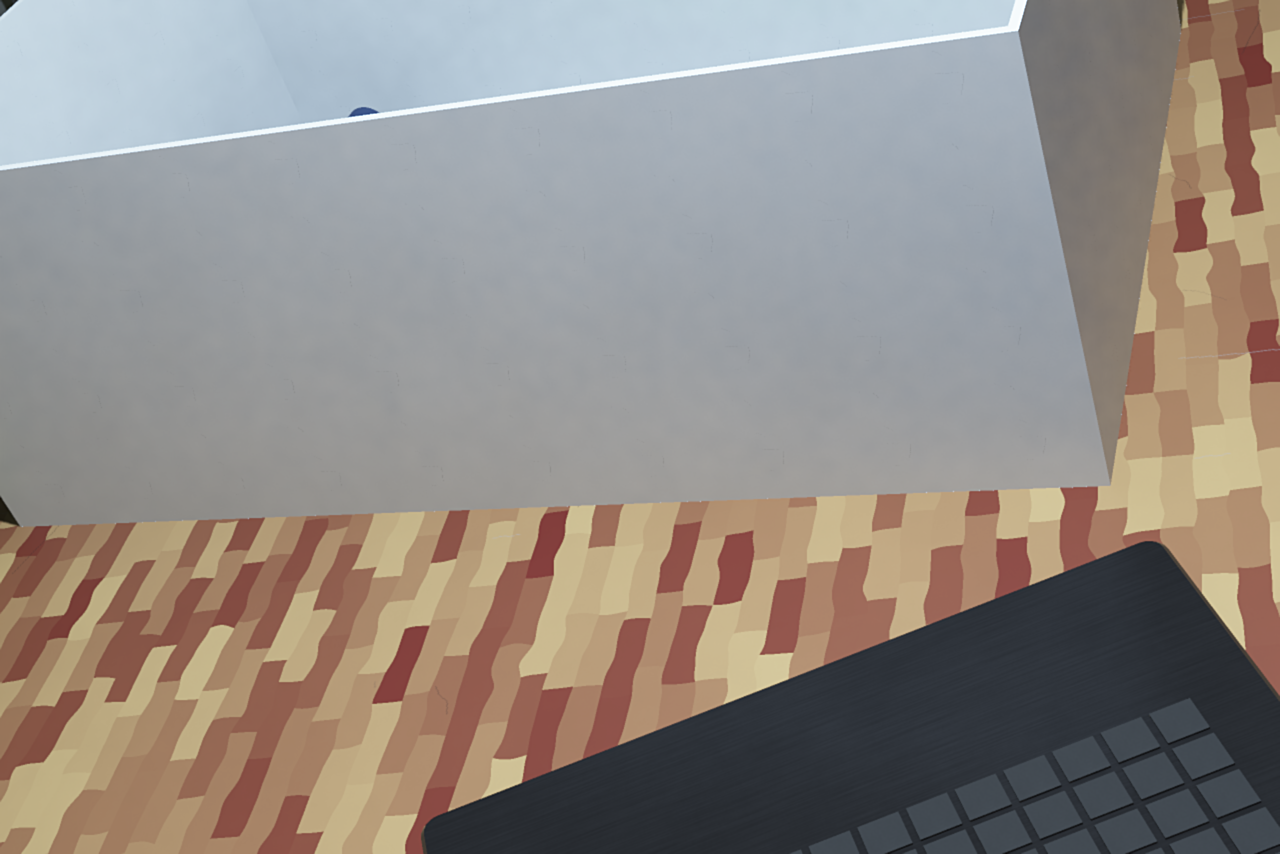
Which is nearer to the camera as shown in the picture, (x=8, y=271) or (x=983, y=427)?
(x=983, y=427)

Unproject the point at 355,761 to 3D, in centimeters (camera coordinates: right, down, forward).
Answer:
(-12.3, 14.5, 81.2)

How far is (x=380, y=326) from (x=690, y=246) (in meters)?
0.17

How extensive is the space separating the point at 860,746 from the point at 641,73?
2.010 feet

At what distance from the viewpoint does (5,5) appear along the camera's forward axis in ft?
8.47

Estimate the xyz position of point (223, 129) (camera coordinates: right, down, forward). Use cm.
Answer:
(-27.4, -19.5, 123.2)

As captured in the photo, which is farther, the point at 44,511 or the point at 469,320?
the point at 44,511

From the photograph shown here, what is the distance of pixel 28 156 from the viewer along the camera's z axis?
3.486ft

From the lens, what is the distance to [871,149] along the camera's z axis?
730mm

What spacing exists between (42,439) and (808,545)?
0.42 m

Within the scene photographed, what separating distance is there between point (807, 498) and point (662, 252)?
5.62 inches

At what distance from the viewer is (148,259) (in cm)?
88.2

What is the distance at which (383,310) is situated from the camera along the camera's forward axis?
2.822 ft

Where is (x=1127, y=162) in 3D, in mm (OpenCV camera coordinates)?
(231, -125, 889)

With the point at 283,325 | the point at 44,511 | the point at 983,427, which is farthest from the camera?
the point at 44,511

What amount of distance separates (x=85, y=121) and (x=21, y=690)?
1.183ft

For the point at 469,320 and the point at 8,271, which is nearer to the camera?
the point at 469,320

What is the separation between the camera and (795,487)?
0.86 meters

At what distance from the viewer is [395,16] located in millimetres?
1237

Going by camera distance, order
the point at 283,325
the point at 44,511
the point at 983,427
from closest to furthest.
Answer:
the point at 983,427, the point at 283,325, the point at 44,511

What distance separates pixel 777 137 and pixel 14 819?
1.510 ft

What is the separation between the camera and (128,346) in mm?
925

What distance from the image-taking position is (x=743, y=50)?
1.18 m
